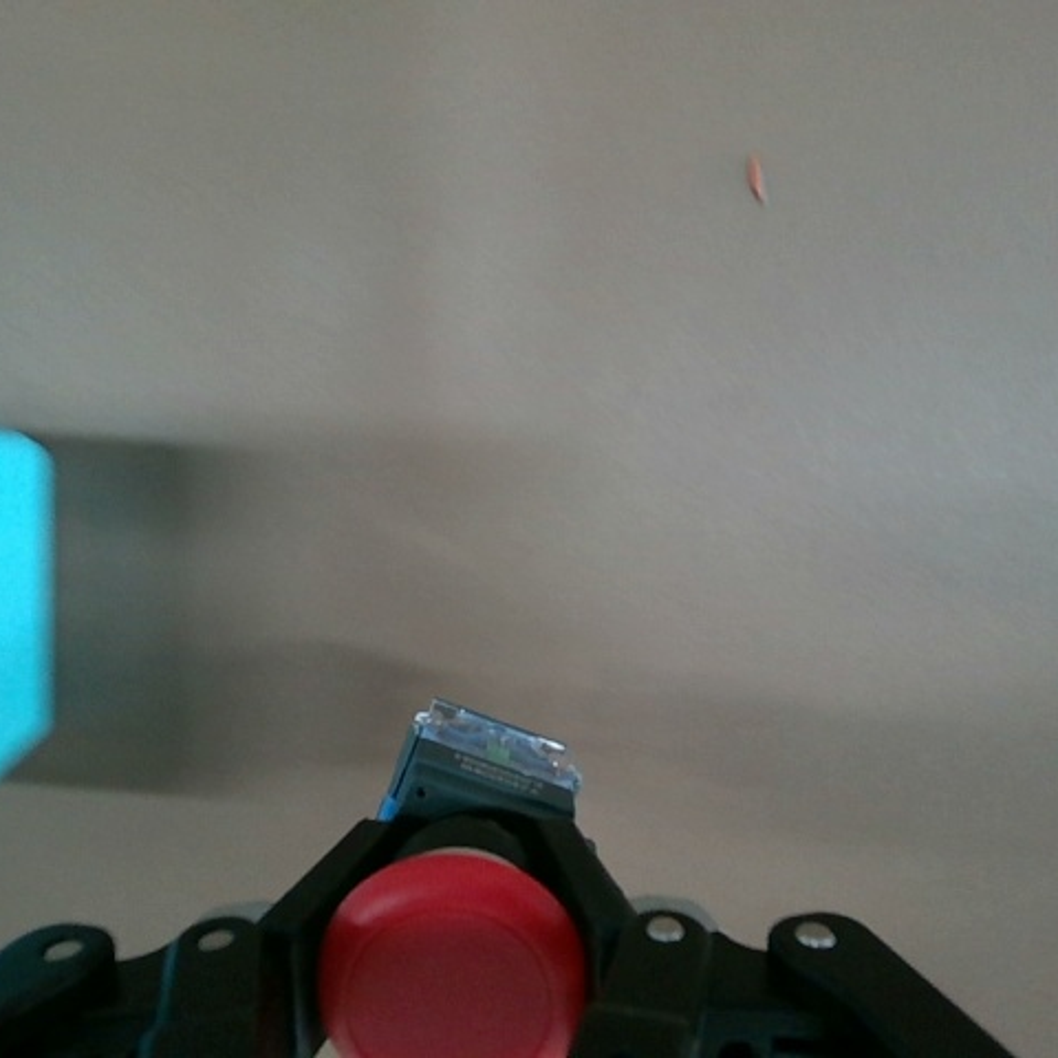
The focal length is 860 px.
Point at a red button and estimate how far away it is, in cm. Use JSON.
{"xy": [452, 957], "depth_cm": 11.6}
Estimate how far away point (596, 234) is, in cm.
24.6
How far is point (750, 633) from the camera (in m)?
0.261
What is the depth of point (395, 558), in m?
0.259
